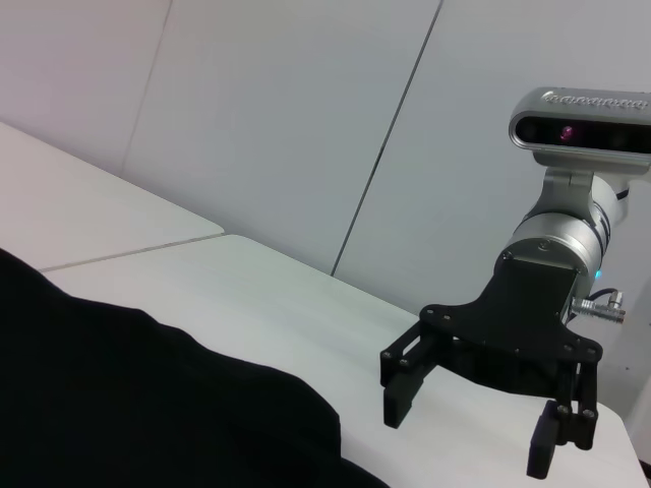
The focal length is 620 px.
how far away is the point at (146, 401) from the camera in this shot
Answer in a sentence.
From the lens, the point at (146, 401) is about 41.6 cm away.
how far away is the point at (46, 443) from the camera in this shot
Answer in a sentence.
From the lens, the point at (46, 443) is about 34.9 cm away.
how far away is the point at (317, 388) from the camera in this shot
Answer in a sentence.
From the lens, the point at (317, 388) is about 54.0 cm away.
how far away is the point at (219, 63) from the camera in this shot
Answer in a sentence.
From the lens, the point at (219, 63) is about 92.3 cm away.
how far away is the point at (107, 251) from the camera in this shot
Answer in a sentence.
From the lens, the point at (107, 251) is about 66.4 cm away.
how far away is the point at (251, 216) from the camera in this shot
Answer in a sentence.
From the lens, the point at (251, 216) is about 94.9 cm away.
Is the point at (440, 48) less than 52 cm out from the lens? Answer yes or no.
No
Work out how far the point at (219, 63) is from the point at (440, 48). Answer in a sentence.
From the point at (219, 63) to the point at (440, 48) it is 32.3 cm.
